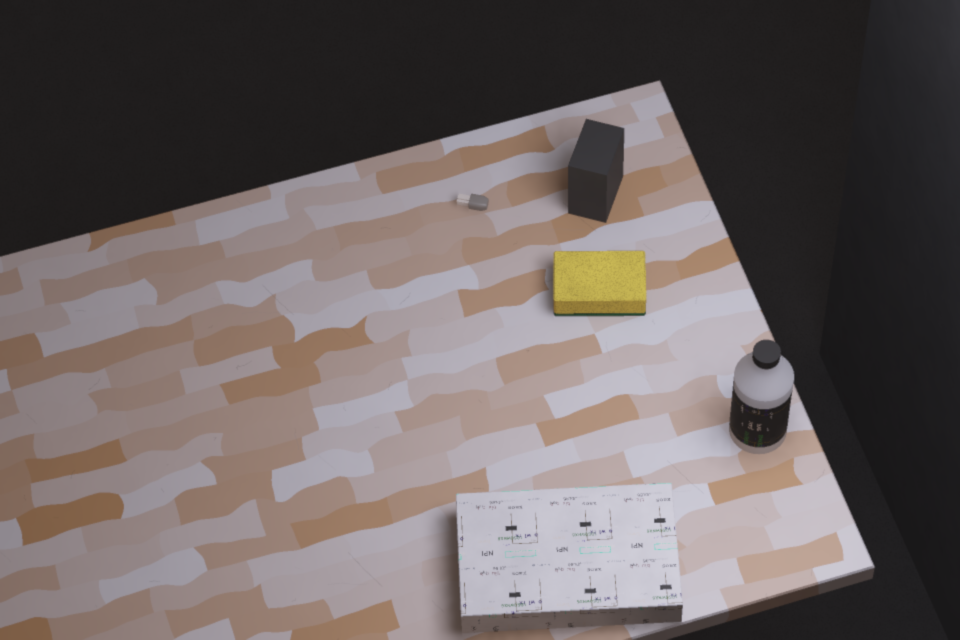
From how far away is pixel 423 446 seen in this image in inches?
119.40

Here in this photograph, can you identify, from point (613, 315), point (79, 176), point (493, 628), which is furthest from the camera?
point (79, 176)

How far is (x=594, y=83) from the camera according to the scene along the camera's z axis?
4300 mm

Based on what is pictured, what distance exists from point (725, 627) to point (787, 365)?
92.8 cm

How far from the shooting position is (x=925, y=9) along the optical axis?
10.279 ft

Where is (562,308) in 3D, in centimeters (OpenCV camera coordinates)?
(9.5, -1.3, 310.6)

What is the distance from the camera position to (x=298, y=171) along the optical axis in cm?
422.2

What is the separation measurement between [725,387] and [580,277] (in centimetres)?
21.1

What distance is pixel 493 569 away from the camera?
2.899 meters

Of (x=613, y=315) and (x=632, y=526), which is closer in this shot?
(x=632, y=526)

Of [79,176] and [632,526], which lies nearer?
[632,526]

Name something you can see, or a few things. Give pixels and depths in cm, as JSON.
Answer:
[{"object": "box", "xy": [595, 170], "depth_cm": 311.2}]

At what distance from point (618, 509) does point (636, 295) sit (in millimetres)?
284

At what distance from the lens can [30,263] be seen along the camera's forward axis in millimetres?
3183

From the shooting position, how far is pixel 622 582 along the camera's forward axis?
2.886 metres

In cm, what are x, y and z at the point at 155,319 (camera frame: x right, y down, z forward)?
(-37.9, -0.1, 313.5)

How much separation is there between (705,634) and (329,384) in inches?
36.24

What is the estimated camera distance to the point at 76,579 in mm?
2954
